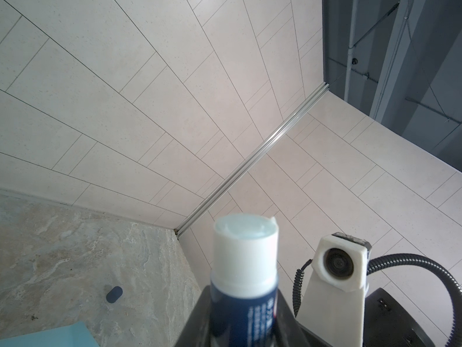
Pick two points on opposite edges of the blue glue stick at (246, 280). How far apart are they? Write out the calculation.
Real size ≈ 2.5 cm
Endpoints: (211, 280), (277, 281)
Apparent size = √((277 − 211)² + (281 − 280)²) = 66 px
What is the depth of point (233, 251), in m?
0.067
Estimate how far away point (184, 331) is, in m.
0.067
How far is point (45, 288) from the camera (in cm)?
38.3
